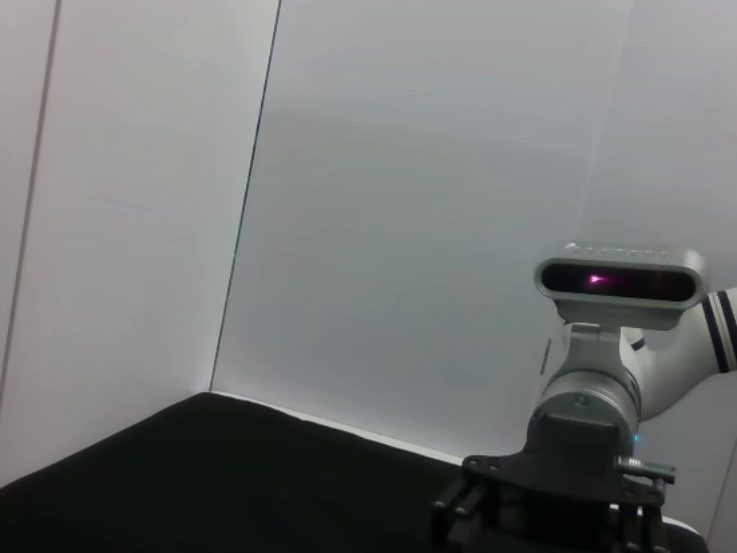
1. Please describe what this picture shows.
A pale robot arm carrying a camera-like device and a dark gripper reaches in from the right over a bare black surface, with plain pale panels behind.
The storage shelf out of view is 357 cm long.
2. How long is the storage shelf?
357 cm
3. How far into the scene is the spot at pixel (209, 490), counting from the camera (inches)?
That's 28.6 in.
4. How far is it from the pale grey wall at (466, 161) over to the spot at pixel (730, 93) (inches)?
About 11.4 in apart.
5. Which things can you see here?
A robot arm with a camera-like bar and a dark gripper, a black surface, and pale wall panels.
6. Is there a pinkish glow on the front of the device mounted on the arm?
Yes, a small pink-purple light shows on its dark front.
